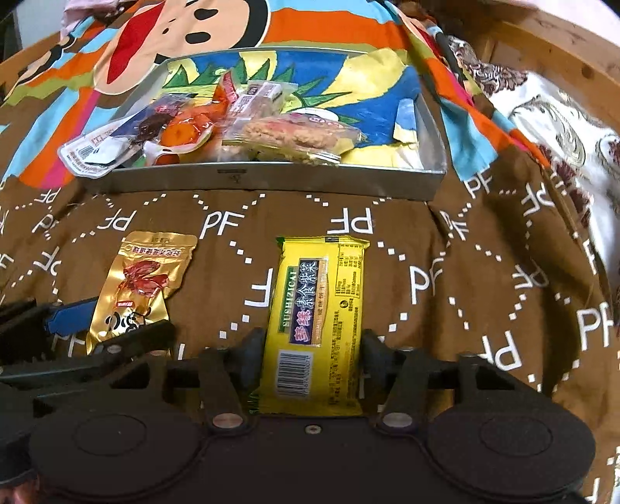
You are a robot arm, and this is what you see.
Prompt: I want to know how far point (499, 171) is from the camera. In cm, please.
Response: Close to 21.1 cm.

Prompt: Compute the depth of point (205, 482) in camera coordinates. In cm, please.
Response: 3.7 cm or so.

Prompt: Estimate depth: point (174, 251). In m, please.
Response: Its depth is about 0.185 m.

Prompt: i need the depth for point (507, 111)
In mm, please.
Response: Close to 275 mm.

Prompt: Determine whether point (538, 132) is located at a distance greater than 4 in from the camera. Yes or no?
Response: yes

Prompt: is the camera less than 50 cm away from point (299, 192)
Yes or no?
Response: yes

